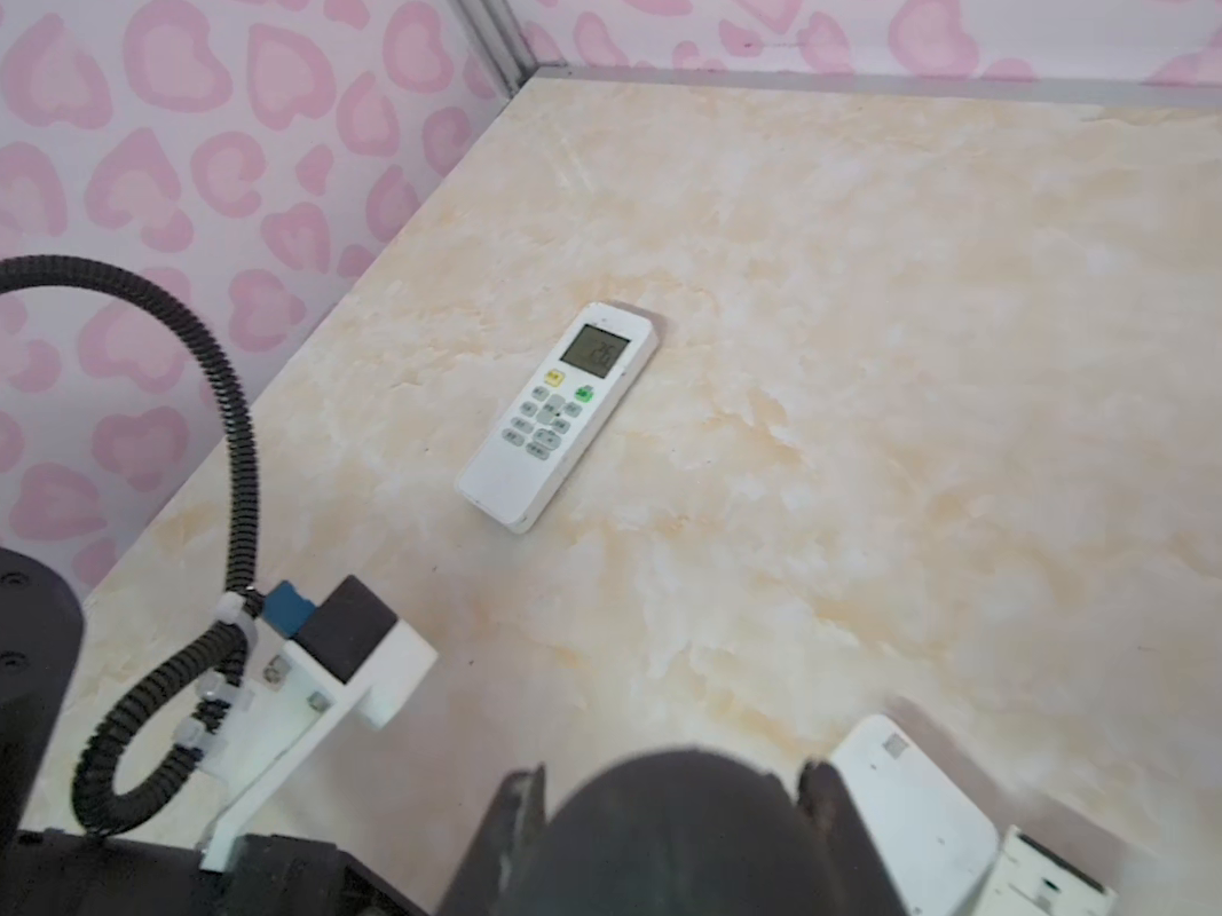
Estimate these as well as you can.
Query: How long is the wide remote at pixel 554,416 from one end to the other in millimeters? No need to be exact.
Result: 130
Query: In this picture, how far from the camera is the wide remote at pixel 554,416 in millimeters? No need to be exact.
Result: 418
